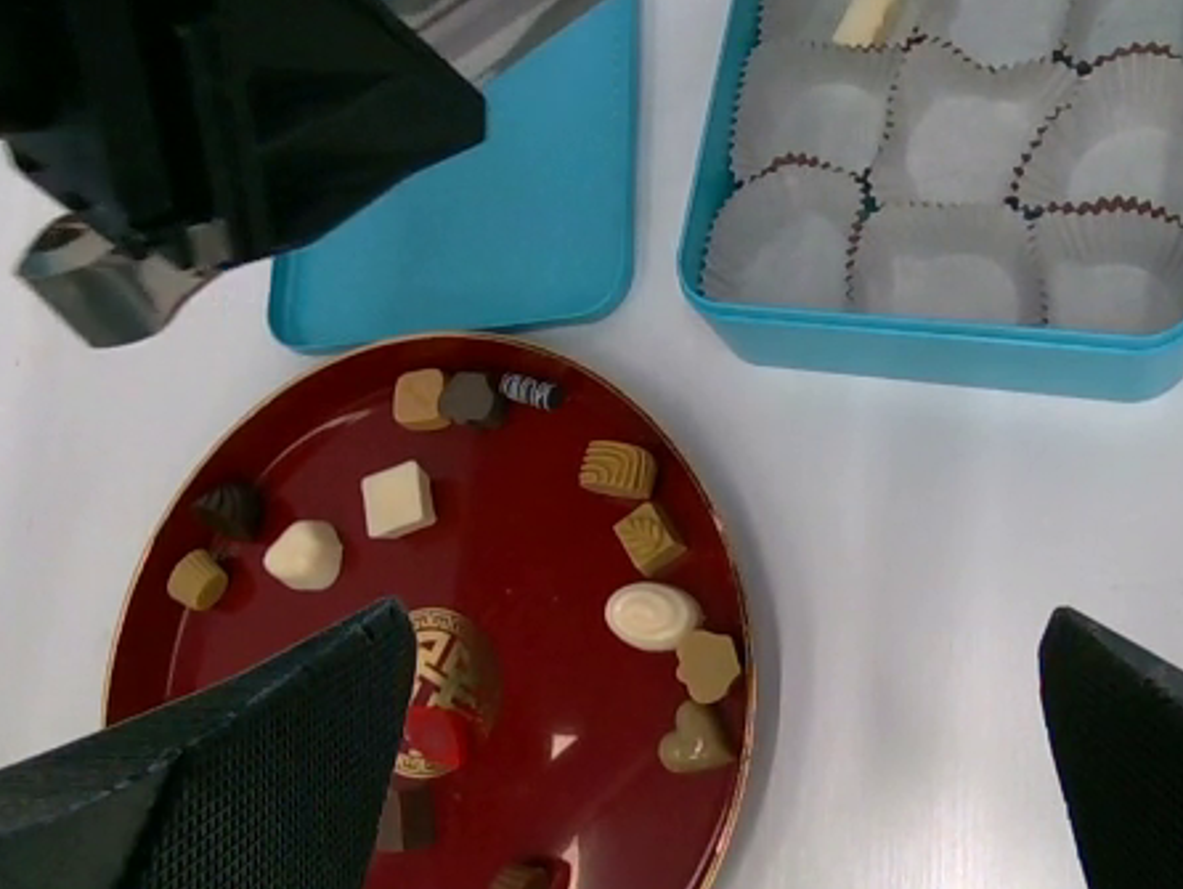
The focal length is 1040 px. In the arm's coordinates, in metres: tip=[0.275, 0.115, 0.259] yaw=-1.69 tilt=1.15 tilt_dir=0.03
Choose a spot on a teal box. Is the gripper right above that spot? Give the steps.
Teal box: at (1083, 364)
Spot straight below the gripper: (946, 714)
Error right in the picture: about 0.056 m
Error up in the picture: about 0.113 m
Picture right, in the arm's axes = (cos(yaw), sin(yaw)) = (cos(-1.69), sin(-1.69)) = (-0.119, -0.993)
Picture up, in the arm's axes = (-sin(yaw), cos(yaw)) = (0.993, -0.119)
Move = error right * picture right + error up * picture up = 0.056 * (-0.119, -0.993) + 0.113 * (0.993, -0.119) = (0.106, -0.069) m
New position = tip + move = (0.275, 0.115) + (0.106, -0.069) = (0.381, 0.046) m
Distance to move = sqrt(0.106^2 + (-0.069)^2) = 0.126 m
Lined up (within 0.02 m)? 0.126 >= 0.02, so no
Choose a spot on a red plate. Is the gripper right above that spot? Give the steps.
Red plate: at (563, 784)
Spot straight below the gripper: (946, 714)
Error right in the picture: about -0.150 m
Error up in the picture: about -0.026 m
Picture right, in the arm's axes = (cos(yaw), sin(yaw)) = (cos(-1.69), sin(-1.69)) = (-0.119, -0.993)
Picture up, in the arm's axes = (-sin(yaw), cos(yaw)) = (0.993, -0.119)
Move = error right * picture right + error up * picture up = -0.150 * (-0.119, -0.993) + (-0.026) * (0.993, -0.119) = (-0.008, 0.152) m
New position = tip + move = (0.275, 0.115) + (-0.008, 0.152) = (0.267, 0.267) m
Distance to move = sqrt((-0.008)^2 + 0.152^2) = 0.152 m
Lined up (within 0.02 m)? 0.152 >= 0.02, so no
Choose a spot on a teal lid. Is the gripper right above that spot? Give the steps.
Teal lid: at (515, 232)
Spot straight below the gripper: (946, 714)
Error right in the picture: about -0.185 m
Error up in the picture: about 0.218 m
Picture right, in the arm's axes = (cos(yaw), sin(yaw)) = (cos(-1.69), sin(-1.69)) = (-0.119, -0.993)
Picture up, in the arm's axes = (-sin(yaw), cos(yaw)) = (0.993, -0.119)
Move = error right * picture right + error up * picture up = -0.185 * (-0.119, -0.993) + 0.218 * (0.993, -0.119) = (0.238, 0.158) m
New position = tip + move = (0.275, 0.115) + (0.238, 0.158) = (0.513, 0.273) m
Distance to move = sqrt(0.238^2 + 0.158^2) = 0.286 m
Lined up (within 0.02 m)? 0.286 >= 0.02, so no
